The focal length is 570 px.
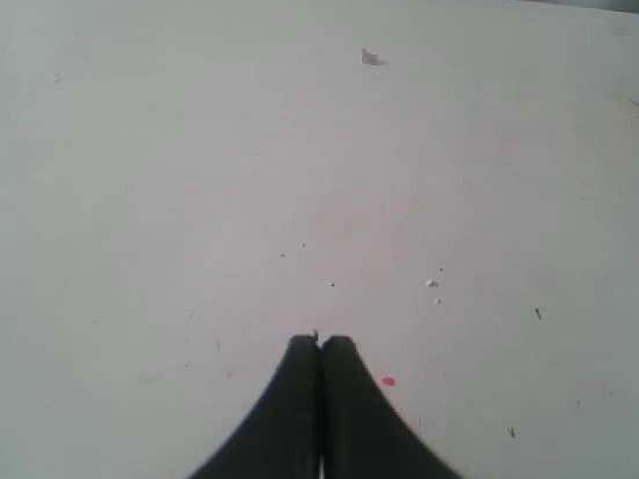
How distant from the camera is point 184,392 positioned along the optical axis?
0.25 metres

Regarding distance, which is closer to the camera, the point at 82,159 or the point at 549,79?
the point at 82,159

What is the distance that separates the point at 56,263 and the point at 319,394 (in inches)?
9.93

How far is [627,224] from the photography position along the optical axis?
14.43 inches

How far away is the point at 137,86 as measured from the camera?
17.50 inches

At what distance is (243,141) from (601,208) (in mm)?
242

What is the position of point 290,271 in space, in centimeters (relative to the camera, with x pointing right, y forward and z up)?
(-1.6, 31.2, -1.7)

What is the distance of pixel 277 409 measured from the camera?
87mm

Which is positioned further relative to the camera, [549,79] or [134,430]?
[549,79]

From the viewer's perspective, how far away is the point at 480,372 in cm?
27.4

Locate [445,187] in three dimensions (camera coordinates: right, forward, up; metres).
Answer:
(0.083, 0.379, 0.034)

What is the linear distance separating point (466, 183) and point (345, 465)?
33.2 centimetres

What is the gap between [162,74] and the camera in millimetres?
461

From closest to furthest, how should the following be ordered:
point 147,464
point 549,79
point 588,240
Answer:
point 147,464, point 588,240, point 549,79

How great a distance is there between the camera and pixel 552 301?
0.31 metres

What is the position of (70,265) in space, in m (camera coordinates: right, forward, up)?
(-0.131, 0.302, -0.014)

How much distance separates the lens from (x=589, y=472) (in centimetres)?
24.1

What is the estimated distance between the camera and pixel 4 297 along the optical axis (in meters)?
0.28

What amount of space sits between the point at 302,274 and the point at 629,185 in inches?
9.66

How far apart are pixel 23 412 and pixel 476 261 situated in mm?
238

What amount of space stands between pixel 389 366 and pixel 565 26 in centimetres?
47.6

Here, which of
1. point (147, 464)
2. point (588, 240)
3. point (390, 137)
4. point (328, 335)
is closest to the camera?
point (147, 464)

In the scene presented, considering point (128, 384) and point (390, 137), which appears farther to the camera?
point (390, 137)
